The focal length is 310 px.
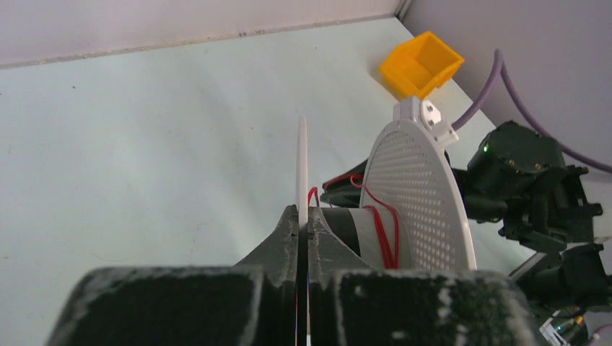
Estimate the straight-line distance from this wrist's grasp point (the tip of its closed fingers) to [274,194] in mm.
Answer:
382

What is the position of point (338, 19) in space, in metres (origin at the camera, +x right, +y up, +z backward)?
(0.082, 0.426, -0.853)

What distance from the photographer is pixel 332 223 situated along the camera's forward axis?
0.18 m

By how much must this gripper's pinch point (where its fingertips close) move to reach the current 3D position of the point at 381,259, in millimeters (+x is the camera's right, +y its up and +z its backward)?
(42, -29, -24)

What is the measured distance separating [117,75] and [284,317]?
0.66 meters

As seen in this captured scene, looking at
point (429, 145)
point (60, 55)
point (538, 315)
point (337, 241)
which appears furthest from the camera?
point (60, 55)

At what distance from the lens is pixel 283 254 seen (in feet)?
0.28

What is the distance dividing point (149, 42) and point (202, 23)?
0.12m

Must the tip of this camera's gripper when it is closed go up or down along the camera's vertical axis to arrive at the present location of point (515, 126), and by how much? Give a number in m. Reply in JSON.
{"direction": "up", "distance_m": 0.064}

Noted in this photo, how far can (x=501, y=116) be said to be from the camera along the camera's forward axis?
2.627ft

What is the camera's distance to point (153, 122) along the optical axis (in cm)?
54.1

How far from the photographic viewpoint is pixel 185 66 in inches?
24.55

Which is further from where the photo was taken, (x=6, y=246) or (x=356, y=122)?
(x=356, y=122)

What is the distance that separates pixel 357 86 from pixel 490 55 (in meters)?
0.37

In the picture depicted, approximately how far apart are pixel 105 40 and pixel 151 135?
0.23m

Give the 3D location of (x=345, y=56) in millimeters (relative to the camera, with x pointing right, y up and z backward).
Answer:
(92, 290, -768)

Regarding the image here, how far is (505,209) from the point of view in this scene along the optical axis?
13.05 inches

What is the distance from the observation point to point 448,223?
13.1cm

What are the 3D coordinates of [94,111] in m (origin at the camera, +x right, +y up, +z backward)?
(-0.364, 0.105, -0.522)

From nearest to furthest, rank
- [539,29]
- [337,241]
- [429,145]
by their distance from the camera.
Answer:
1. [337,241]
2. [429,145]
3. [539,29]

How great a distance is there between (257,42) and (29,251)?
569 millimetres

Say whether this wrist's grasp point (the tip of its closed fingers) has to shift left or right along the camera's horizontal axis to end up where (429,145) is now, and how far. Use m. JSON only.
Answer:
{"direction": "right", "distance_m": 0.060}

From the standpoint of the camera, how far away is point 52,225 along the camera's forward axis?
0.42 m

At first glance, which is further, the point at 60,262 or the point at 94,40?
the point at 94,40

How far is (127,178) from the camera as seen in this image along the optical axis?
0.48 meters

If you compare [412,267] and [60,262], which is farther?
[60,262]

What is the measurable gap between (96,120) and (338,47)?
0.55 metres
